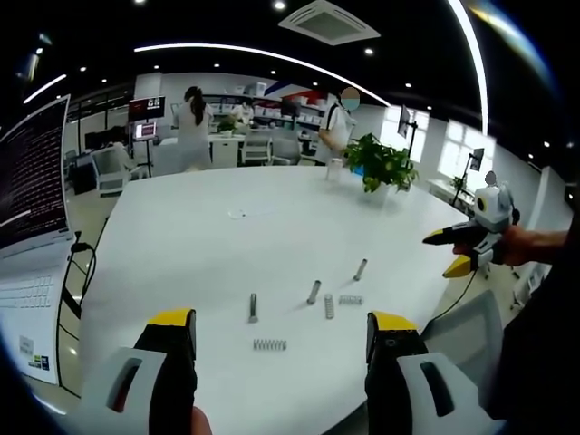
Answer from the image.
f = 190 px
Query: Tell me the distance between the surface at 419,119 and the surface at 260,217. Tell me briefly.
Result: Straight-line distance, the surface at 419,119 to the surface at 260,217: 6.09m.
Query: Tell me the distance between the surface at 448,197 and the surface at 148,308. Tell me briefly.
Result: Straight-line distance, the surface at 448,197 to the surface at 148,308: 3.70m.
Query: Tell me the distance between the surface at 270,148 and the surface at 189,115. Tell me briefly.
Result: Straight-line distance, the surface at 270,148 to the surface at 189,115: 1.47m.
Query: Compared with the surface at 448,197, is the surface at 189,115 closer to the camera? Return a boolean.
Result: True
